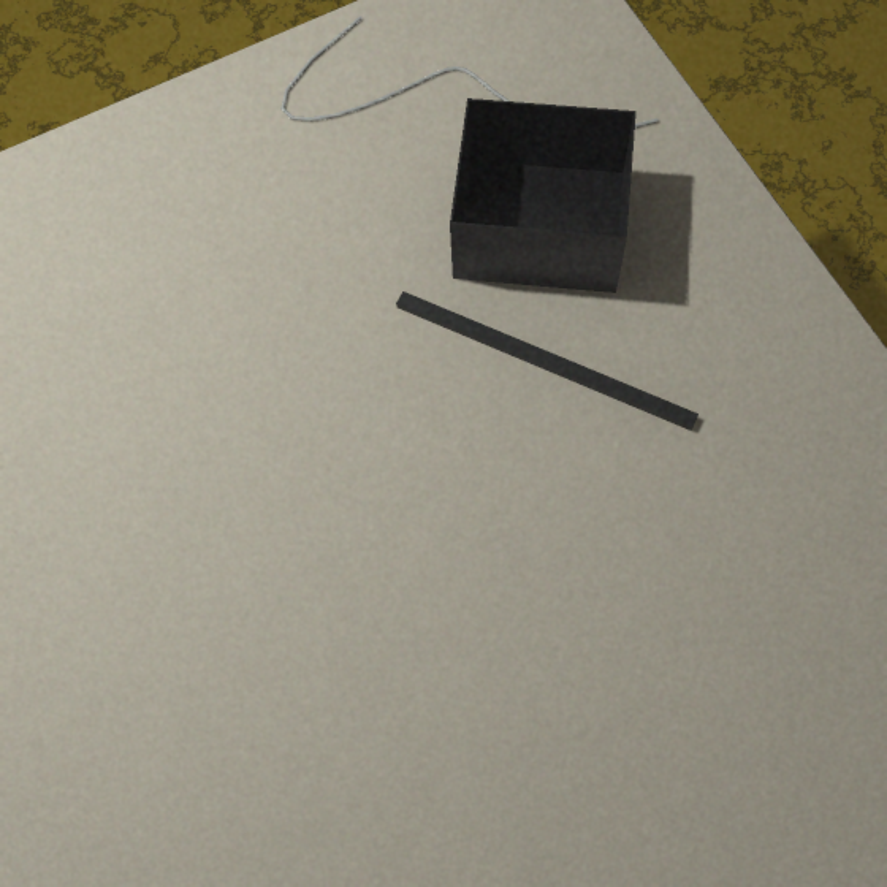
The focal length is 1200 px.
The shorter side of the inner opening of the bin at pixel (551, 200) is 10.1 cm.
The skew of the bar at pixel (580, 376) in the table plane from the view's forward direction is 59°.
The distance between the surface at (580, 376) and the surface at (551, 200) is 14.9 cm.
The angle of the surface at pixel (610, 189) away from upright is 90°.
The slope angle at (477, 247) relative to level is 90°.
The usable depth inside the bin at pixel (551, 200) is 7.0 cm.
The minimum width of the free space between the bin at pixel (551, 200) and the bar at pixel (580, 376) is 2.8 cm.
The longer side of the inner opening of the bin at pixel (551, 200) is 11.5 cm.
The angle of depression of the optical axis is 67°.
